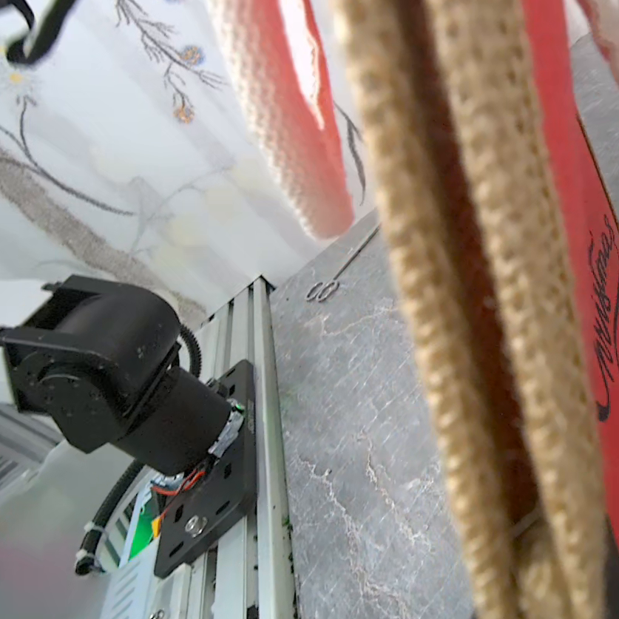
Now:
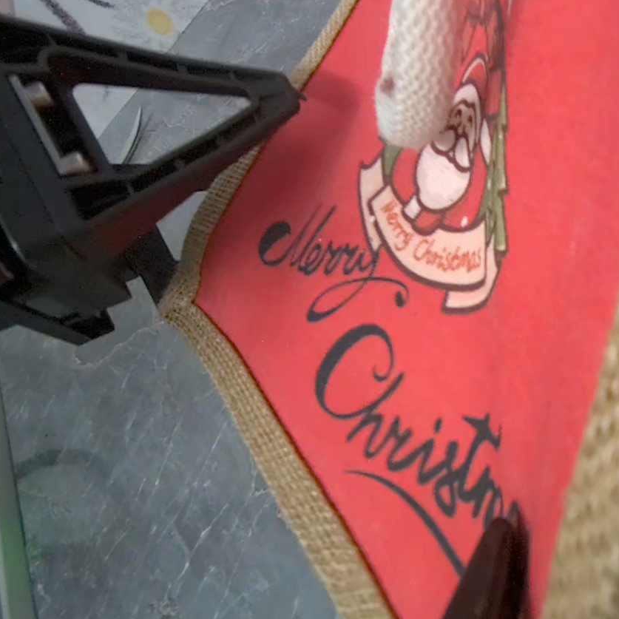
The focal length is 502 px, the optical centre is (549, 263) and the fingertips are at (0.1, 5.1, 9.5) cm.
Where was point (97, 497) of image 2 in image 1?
[327, 392]
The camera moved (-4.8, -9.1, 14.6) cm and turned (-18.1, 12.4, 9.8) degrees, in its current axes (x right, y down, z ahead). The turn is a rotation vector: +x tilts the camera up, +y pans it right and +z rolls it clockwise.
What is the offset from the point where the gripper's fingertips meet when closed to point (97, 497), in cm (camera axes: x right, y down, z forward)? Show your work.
Match in image 1: (327, 392)
Lens distortion: small
Corrected for the turn = (327, 392) rotated by (18.1, -12.4, -9.8) degrees = (210, 285)
Parallax in y = 285 - 497 = -212 px
Pixels from centre = 285 - 263 = 22 px
Depth = (focal length · move down - pixels from centre · move ahead) / parallax = (502 · (-9.1) - 22 · 14.6) / (-212) = (-4568.2 - 321.2) / (-212) = -4889.4 / (-212) = 23.1 cm
Right of the camera ≈ -21.0 cm
Down from the camera ≈ 10.1 cm
From the fingertips = (right, down, depth) - fingertips = (-21.0, 10.1, 23.1) - (0.1, 5.1, 9.5) = (-21.1, 5.0, 13.6) cm
Is that point where the fingertips would close? no
